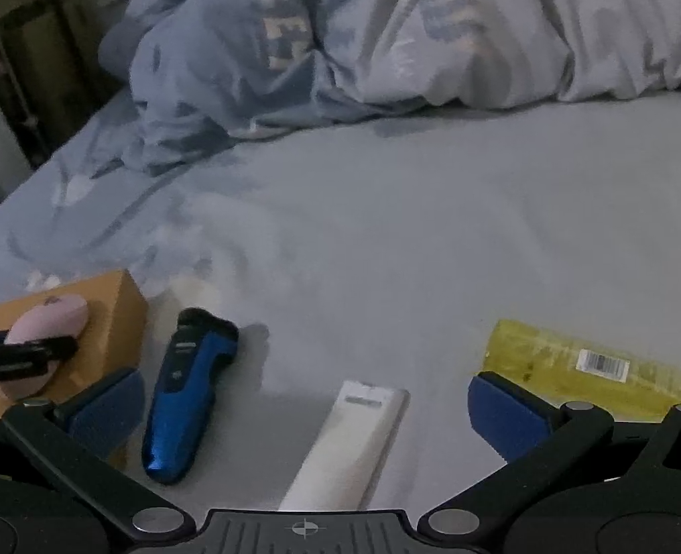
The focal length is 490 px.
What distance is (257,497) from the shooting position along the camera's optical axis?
11.70 inches

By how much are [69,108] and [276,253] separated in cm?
104.0

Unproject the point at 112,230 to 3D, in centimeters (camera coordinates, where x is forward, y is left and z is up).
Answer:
(57.4, 27.9, 5.6)

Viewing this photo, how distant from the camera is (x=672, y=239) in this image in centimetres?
37.7

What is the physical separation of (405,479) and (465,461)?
3.8 centimetres

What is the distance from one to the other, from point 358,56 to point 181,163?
0.916 ft

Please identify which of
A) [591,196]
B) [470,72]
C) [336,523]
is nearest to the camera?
[336,523]

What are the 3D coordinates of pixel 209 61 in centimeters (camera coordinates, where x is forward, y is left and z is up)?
(62.5, 17.6, 29.3)

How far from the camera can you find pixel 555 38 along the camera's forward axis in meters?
0.550

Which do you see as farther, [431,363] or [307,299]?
[307,299]

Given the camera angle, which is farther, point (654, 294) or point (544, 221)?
point (544, 221)

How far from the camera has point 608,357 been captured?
0.280 meters

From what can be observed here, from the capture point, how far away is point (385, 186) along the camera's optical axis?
519 mm

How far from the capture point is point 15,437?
0.229 feet

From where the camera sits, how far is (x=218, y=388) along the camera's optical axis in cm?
37.0

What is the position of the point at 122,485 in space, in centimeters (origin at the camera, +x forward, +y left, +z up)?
(6.4, 3.1, -3.1)

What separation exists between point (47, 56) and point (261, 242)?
1.031 meters

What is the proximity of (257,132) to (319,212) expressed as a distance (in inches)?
8.12

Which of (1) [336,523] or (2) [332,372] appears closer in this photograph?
(1) [336,523]

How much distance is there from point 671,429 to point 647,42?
65.8 centimetres

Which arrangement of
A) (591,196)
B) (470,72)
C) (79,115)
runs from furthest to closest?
(79,115), (470,72), (591,196)

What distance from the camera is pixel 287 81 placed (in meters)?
0.647

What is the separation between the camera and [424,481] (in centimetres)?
28.6
